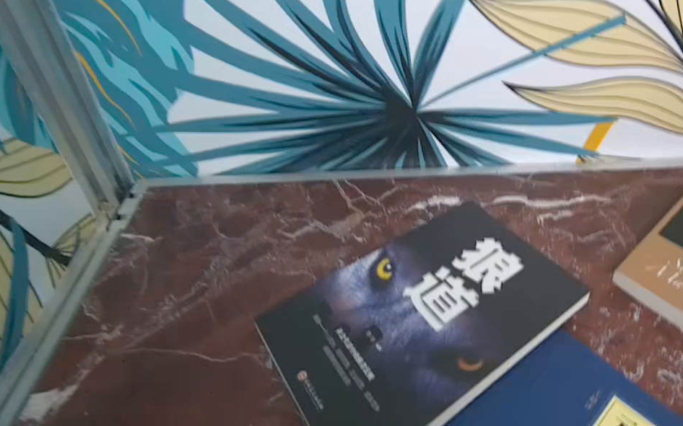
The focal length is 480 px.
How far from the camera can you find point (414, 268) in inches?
15.61

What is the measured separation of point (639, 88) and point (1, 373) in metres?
0.618

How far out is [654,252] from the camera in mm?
371

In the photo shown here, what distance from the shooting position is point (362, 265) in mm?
409

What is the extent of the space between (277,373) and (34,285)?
256 mm

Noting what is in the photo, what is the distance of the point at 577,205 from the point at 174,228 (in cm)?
37.9

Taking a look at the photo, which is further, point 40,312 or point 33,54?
point 40,312

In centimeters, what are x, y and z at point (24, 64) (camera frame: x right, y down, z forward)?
(-25.4, -11.9, 46.9)

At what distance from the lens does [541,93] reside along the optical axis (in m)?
0.465

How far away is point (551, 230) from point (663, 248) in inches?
3.86

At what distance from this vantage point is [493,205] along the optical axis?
1.491 feet

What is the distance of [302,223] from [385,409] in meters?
0.200

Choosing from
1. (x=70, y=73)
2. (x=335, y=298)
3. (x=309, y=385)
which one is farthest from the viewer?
(x=70, y=73)

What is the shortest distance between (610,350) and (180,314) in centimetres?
32.9

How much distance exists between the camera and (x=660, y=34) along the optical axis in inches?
16.24

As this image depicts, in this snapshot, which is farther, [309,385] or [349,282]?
[349,282]

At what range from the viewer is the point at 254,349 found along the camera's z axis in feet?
1.266

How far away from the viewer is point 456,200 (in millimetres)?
465

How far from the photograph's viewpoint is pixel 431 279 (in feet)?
1.260

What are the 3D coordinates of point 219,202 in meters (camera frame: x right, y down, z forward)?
(-0.109, -0.012, 0.506)

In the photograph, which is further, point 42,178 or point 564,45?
point 42,178

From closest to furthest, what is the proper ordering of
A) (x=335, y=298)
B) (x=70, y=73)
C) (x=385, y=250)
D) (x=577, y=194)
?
(x=335, y=298), (x=385, y=250), (x=577, y=194), (x=70, y=73)

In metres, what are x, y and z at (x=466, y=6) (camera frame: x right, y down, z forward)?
(0.115, -0.177, 0.420)
